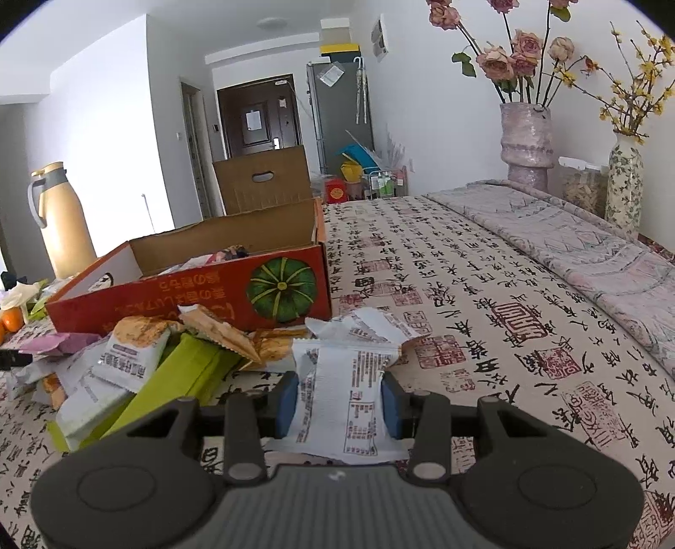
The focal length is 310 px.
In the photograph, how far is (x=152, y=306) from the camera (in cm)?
24.5

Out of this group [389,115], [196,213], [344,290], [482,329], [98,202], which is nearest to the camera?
[482,329]

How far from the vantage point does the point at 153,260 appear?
0.45 metres

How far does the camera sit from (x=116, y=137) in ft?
6.68

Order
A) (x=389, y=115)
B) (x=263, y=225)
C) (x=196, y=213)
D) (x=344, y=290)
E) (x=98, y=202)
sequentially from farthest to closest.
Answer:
(x=196, y=213), (x=98, y=202), (x=389, y=115), (x=263, y=225), (x=344, y=290)

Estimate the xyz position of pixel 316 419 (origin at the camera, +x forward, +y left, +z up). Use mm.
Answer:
(115, 9, -44)

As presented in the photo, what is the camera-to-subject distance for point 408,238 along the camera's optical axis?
443mm

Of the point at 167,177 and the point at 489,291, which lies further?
the point at 167,177

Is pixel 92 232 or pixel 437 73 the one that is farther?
pixel 92 232

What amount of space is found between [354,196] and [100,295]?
2.15 metres

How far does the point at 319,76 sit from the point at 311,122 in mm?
1748

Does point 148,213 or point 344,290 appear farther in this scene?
point 148,213

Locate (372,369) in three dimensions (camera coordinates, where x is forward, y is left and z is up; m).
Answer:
(0.131, -0.014, -0.027)

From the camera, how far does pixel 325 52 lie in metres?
2.40

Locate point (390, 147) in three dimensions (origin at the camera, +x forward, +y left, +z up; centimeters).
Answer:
(220.5, -39.9, 122.3)

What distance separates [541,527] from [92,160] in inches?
136.70

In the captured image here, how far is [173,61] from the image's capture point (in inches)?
88.57

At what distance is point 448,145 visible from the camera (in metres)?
1.22

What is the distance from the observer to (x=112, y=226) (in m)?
2.43

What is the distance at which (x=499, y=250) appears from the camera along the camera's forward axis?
1.203 feet

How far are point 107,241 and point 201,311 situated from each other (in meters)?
3.27

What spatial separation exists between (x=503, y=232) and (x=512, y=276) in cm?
13.6

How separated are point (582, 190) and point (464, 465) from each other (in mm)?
567
